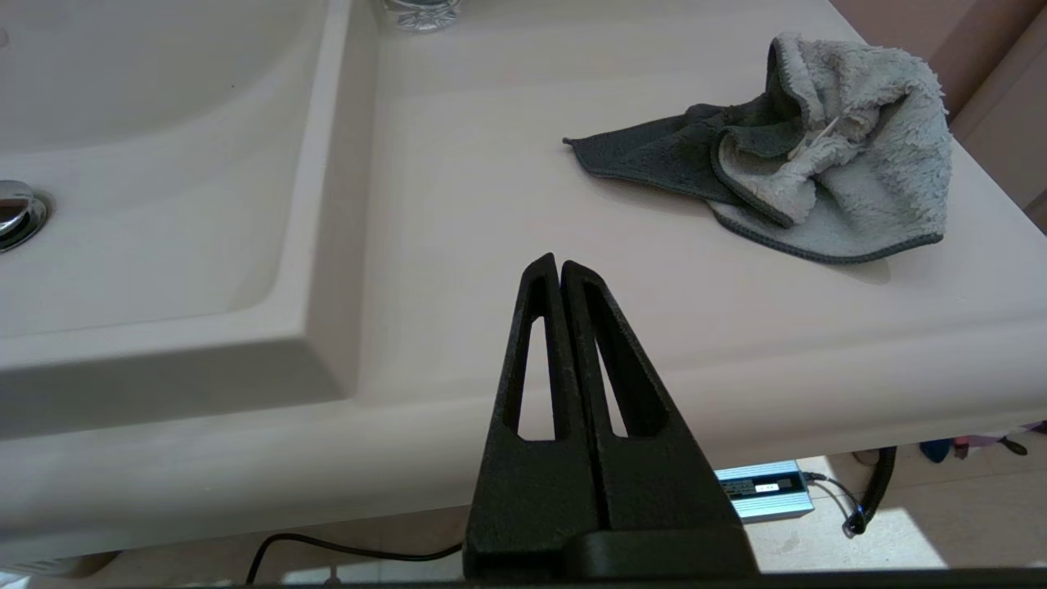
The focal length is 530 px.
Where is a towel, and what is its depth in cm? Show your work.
Location: (815, 166)
Edge pixels: (640, 125), (949, 167)
Span in pixels = √((949 - 640)² + (167 - 125)²) = 312 px
Actual span ≈ 16.6 cm
Depth = focal length · actual span / span in pixels = 530 · 16.6 / 312 = 28.2 cm
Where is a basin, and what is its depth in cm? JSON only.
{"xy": [186, 105], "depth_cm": 42.4}
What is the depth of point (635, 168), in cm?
30.4
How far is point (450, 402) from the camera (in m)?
0.246
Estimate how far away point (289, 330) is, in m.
0.210
